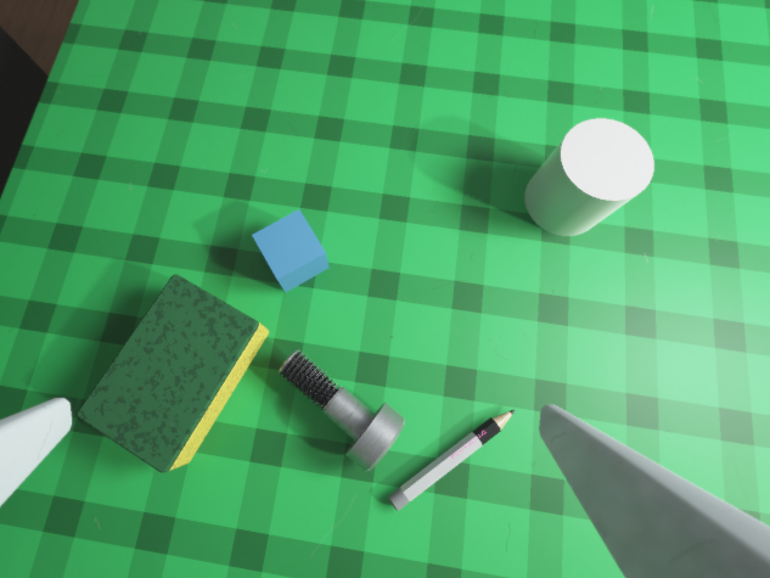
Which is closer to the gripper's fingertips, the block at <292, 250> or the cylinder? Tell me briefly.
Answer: The block.
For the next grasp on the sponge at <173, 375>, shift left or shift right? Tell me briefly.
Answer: Hmm, left.
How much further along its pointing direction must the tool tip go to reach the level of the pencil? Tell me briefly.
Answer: Around 15.0 centimetres forward.
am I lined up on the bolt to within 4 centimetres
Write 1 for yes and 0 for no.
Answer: 0
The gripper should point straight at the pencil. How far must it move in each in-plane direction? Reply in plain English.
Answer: 6.9 centimetres right and 11.0 centimetres down to line up with the pencil.
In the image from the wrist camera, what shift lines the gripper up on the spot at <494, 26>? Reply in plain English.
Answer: 12.8 centimetres right and 18.1 centimetres up in the end effector's frame.
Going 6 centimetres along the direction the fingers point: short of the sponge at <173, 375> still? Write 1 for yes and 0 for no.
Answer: 1
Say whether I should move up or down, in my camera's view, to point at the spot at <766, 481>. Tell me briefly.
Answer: Go down to aim at the spot at <766, 481>.
